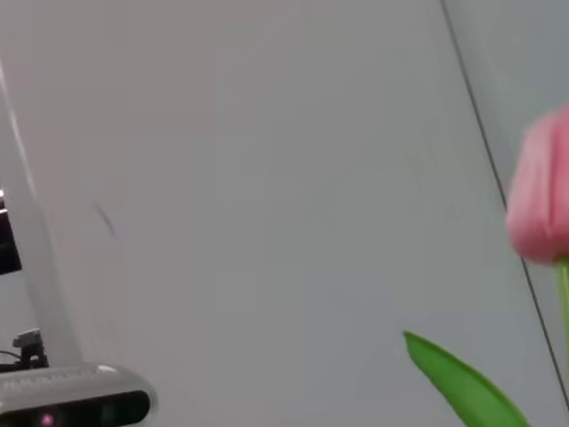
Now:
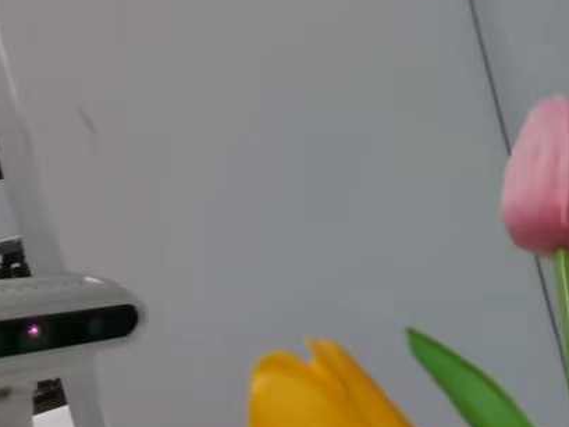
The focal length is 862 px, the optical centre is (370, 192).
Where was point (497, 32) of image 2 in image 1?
[496, 110]
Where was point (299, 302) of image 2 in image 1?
[312, 381]
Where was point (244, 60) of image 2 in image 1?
[252, 146]
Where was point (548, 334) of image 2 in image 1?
[563, 406]
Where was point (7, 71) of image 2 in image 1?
[25, 165]
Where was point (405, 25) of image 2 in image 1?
[406, 106]
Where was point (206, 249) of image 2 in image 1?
[219, 331]
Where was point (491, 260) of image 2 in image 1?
[501, 333]
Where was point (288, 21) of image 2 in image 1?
[294, 107]
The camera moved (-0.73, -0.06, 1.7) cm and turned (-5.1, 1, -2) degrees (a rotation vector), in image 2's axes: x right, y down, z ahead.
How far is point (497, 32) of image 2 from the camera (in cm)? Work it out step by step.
Same point in image 1: (496, 110)
Lens distortion: small
With the camera's turn undone = (496, 110) rotated by (5.1, -1, 2) degrees = (486, 36)
Shift in x = 486 − 497 = -11 px
Pixels from centre = 486 − 370 = 116 px
Depth = (focal length × move right − pixels from centre × move ahead) ÷ shift = (862 × (-0.73) − 116 × 1.7) ÷ (-11) = (-629.26 − 197.2) ÷ (-11) = -826.46 ÷ (-11) = 75.1 cm
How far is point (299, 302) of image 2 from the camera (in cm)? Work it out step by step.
Same point in image 1: (312, 381)
Lens distortion: small
With the camera's turn undone = (312, 381) rotated by (5.1, -1, 2) degrees = (293, 300)
Shift in x = 293 − 299 = -6 px, too small to triangulate
Depth ≈ 69.0 cm
